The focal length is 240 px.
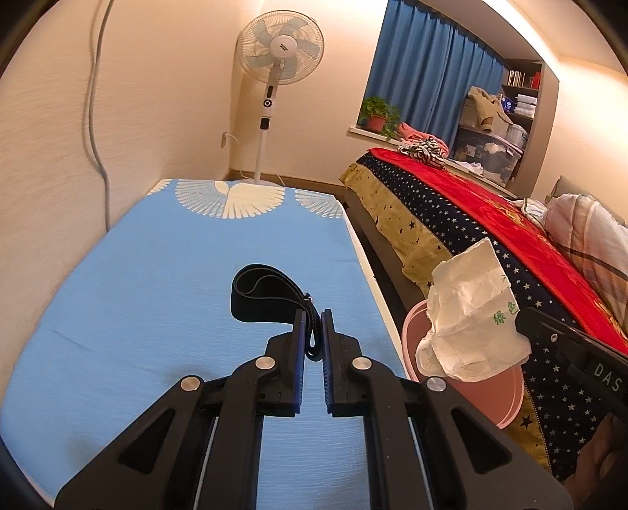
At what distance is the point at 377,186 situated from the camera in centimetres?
91.2

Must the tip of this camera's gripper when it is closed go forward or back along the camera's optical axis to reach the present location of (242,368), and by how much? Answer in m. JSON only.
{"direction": "back", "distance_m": 0.056}

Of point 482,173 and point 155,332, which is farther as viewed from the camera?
point 482,173

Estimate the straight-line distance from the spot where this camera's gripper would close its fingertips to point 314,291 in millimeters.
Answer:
195

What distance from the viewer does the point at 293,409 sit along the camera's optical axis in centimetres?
6.6

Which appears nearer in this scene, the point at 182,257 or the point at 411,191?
the point at 182,257

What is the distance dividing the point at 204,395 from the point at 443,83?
278.6 cm

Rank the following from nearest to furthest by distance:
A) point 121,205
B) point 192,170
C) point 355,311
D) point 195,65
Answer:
point 355,311 → point 121,205 → point 195,65 → point 192,170

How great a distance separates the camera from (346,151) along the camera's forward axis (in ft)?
5.029

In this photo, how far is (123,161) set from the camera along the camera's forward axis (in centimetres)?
32.5

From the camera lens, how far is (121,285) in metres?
0.242

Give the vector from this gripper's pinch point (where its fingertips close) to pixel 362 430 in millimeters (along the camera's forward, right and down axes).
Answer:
(45, 44, 124)

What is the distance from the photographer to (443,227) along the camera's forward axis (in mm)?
527

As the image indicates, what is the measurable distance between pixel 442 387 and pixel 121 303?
0.321 m

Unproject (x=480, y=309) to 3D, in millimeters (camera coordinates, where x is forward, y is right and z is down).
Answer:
(157, 133, 42)

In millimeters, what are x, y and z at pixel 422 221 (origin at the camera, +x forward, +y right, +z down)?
(613, 296, -96)

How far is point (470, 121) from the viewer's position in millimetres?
1770

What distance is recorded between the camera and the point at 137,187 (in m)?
0.407

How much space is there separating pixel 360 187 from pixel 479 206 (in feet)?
2.089

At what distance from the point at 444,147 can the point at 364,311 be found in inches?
73.11

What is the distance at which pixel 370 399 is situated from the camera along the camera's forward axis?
6.3 cm

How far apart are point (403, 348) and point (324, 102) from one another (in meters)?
1.507

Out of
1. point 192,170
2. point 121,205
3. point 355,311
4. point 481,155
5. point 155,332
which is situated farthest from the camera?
point 481,155

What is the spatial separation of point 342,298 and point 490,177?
7.815 feet

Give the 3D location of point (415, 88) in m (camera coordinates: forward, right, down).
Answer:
(1.792, 0.994, -1.639)

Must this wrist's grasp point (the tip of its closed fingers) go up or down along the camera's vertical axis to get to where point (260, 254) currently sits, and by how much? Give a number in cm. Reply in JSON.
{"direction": "up", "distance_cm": 3.8}
